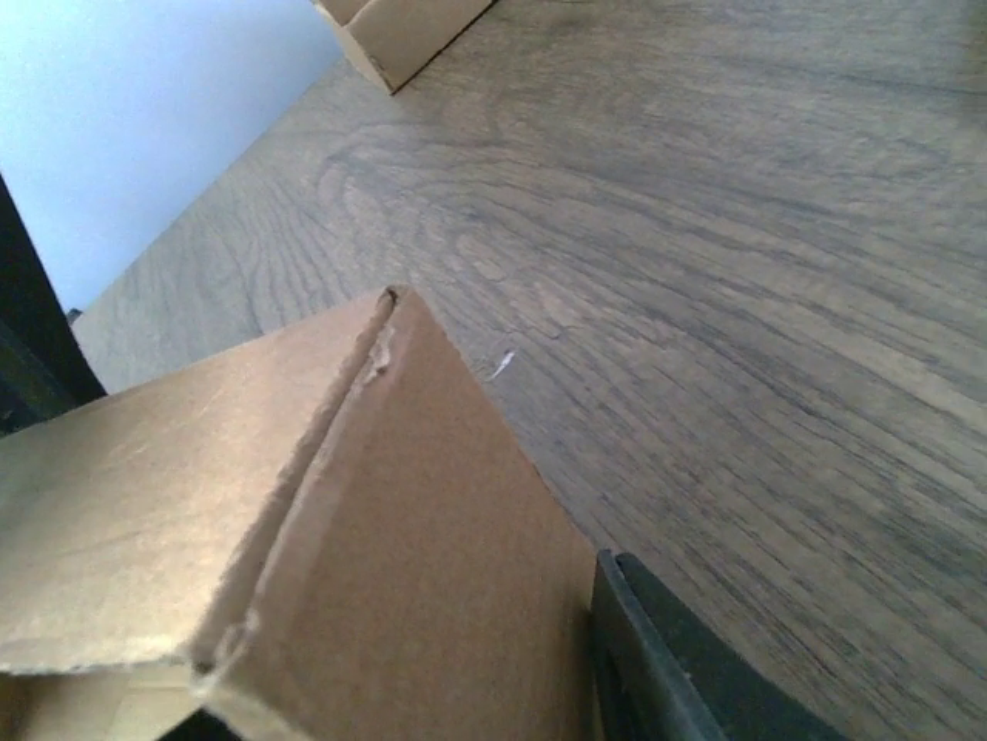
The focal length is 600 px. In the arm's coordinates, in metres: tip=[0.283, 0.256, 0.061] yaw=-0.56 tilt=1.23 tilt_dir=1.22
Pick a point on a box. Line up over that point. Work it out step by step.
Box: pixel (299, 539)
Spot straight below the gripper: (500, 587)
Offset right in the image ≈ 0.009 m, ignoring height (the point only appears left of the landing spot because of the viewpoint)
Offset up in the image ≈ -0.014 m, ignoring height (the point only appears above the landing spot because of the viewpoint)
Image right, in the arm's axes = (cos(yaw), sin(yaw)) = (cos(-0.56), sin(-0.56)) = (0.847, -0.531)
Image up, in the arm's axes = (-sin(yaw), cos(yaw)) = (0.531, 0.847)
Move = offset right × image right + offset up × image up = 0.009 × (0.847, -0.531) + (-0.014) × (0.531, 0.847) = (0.000, -0.017) m
Goal = tip + move = (0.283, 0.256) + (0.000, -0.017) = (0.283, 0.239) m
Distance to move = √(0.000² + (-0.017)²) = 0.017 m
Lined up before the move (within 0.02 m)? 0.017 < 0.02, so yes
